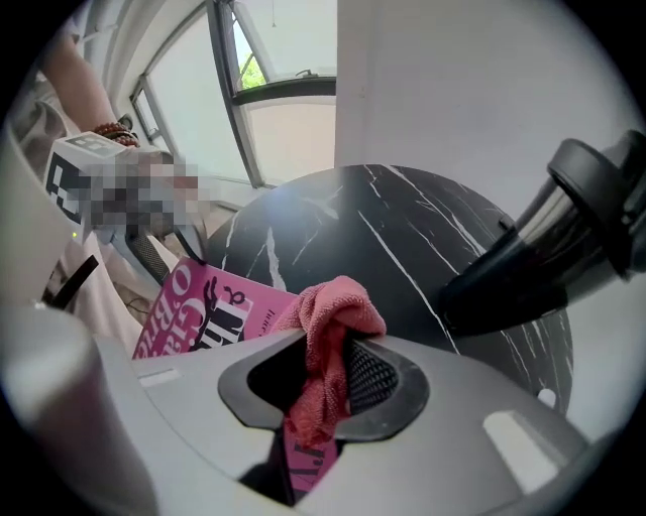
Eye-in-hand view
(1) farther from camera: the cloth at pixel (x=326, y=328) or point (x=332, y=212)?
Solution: point (x=332, y=212)
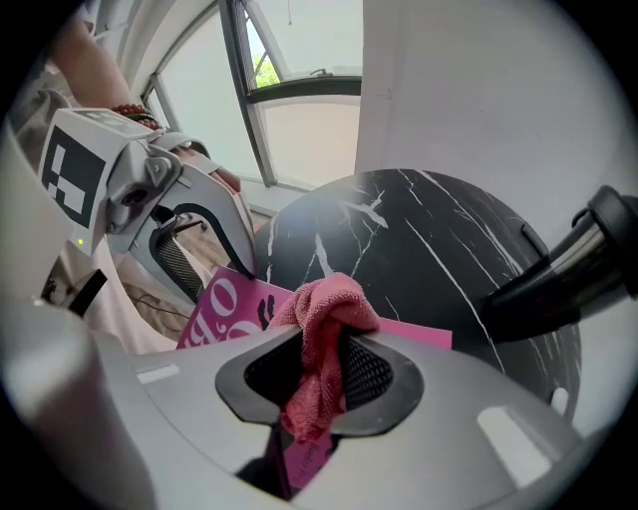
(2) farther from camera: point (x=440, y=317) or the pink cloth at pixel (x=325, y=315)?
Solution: point (x=440, y=317)
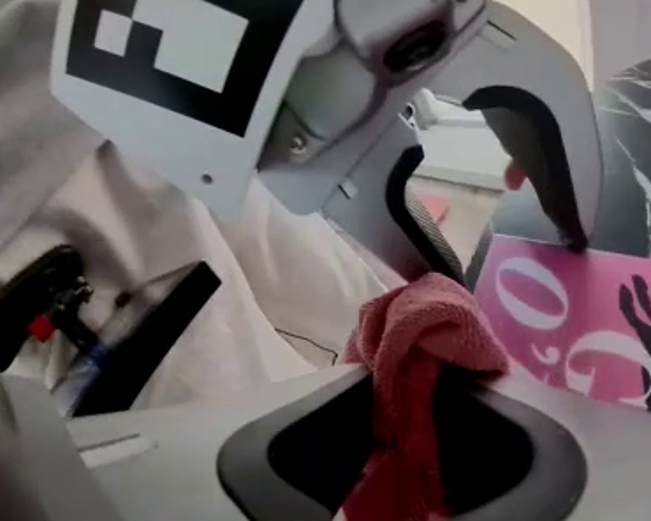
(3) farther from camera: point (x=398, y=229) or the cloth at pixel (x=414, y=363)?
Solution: point (x=398, y=229)
